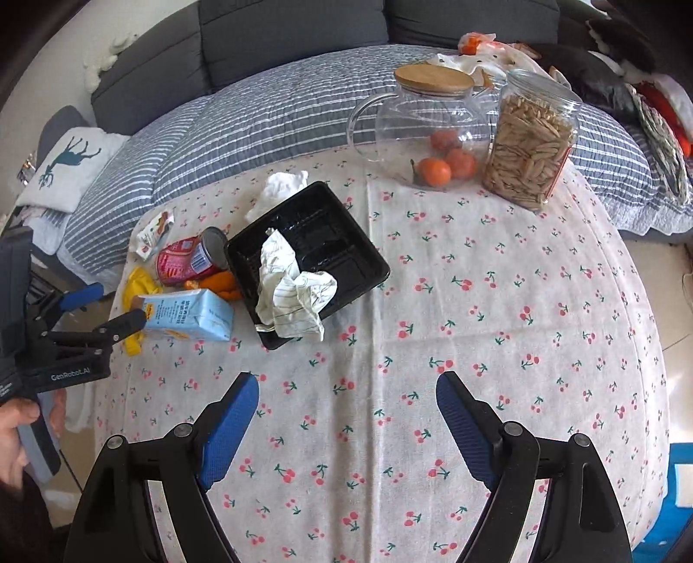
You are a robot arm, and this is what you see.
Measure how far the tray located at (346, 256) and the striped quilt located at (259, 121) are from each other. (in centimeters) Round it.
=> Around 31 cm.
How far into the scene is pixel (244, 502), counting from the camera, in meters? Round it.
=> Maybe 0.17 m.
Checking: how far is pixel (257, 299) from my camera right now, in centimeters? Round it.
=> Depth: 22 cm.
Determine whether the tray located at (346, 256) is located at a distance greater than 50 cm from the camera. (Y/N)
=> N.
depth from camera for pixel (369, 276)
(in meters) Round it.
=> The camera is 0.20 m from pixel (369, 276).
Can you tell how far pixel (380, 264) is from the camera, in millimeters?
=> Depth: 196 mm.
